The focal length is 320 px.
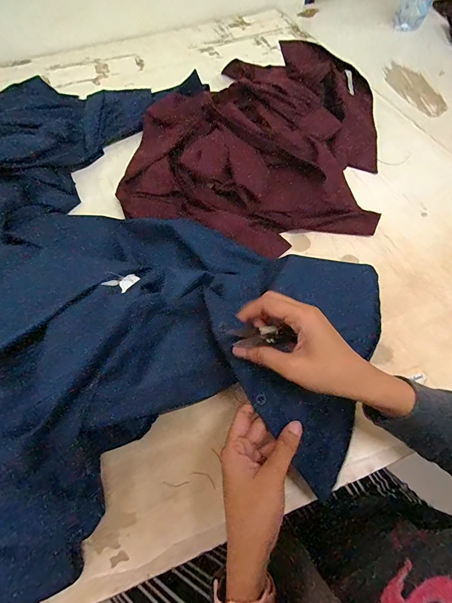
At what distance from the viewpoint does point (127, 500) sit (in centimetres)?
35.2

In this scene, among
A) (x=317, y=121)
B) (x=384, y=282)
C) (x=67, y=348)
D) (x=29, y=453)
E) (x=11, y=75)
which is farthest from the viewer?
(x=11, y=75)

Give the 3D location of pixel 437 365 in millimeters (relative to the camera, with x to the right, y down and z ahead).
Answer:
(281, 85, 427)

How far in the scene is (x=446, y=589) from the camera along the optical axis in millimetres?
200

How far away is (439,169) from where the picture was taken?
623 mm

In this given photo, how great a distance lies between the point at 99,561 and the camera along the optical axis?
0.333m

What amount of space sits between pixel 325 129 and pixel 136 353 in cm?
55.2

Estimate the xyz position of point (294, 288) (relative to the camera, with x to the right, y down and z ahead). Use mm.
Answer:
(101, -19, 469)

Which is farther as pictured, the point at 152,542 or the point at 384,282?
the point at 384,282

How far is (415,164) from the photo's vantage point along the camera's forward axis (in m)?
0.625

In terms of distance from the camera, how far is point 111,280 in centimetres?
44.1

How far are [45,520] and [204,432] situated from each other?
17.9cm

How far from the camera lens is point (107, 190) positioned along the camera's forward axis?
604 millimetres

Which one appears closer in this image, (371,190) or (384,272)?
(384,272)

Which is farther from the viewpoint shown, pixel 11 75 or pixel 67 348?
pixel 11 75

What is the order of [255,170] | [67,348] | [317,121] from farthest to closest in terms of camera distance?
[317,121] → [255,170] → [67,348]

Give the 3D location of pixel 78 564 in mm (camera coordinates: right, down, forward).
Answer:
(-146, 259, 317)

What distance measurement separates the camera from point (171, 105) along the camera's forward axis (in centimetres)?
64.5

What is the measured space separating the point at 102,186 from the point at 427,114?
28.61 inches

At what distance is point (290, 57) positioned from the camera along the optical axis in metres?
0.656

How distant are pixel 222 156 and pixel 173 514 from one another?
0.519 metres

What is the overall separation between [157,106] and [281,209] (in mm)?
347

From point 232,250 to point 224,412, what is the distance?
0.793ft
